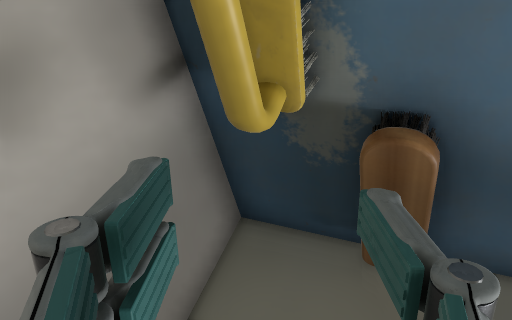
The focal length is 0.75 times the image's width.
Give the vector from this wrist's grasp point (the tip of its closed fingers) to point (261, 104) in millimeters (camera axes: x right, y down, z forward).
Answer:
(0, -60, 112)

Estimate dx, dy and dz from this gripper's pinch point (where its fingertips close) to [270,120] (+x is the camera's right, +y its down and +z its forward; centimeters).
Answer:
(0.6, -5.1, 12.8)

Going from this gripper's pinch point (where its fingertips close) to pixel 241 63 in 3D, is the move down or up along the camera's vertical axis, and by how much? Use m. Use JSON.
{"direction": "up", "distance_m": 0.079}

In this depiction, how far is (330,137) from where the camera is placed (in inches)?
13.36

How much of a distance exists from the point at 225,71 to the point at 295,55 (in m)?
0.057

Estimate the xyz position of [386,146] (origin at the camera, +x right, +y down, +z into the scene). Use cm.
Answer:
(9.2, -0.9, 27.0)

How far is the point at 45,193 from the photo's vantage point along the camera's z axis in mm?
236

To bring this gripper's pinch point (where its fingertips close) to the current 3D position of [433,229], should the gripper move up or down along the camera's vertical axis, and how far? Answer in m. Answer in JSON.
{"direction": "down", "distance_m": 0.042}

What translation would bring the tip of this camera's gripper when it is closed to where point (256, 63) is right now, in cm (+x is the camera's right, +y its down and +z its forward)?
(-0.3, -9.2, 13.9)

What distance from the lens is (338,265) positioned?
0.418m

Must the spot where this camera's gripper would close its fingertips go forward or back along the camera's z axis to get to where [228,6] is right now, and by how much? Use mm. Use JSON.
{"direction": "forward", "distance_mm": 65}

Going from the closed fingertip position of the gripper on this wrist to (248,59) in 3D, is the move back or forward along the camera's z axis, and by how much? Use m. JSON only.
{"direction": "forward", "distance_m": 0.088}

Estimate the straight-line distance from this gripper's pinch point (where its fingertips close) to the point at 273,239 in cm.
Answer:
33.7

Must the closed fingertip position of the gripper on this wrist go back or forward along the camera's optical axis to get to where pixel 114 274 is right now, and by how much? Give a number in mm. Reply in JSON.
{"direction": "back", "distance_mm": 32}

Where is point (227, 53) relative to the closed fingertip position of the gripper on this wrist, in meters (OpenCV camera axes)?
(-0.019, -0.084, 0.082)

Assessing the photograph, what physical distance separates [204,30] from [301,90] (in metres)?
0.091

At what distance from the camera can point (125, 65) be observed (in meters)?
0.280

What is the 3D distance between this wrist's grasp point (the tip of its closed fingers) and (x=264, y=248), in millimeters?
332

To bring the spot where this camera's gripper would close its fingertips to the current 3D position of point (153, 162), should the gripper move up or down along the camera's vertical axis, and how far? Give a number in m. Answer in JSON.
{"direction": "up", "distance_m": 0.024}

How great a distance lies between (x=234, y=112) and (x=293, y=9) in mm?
71
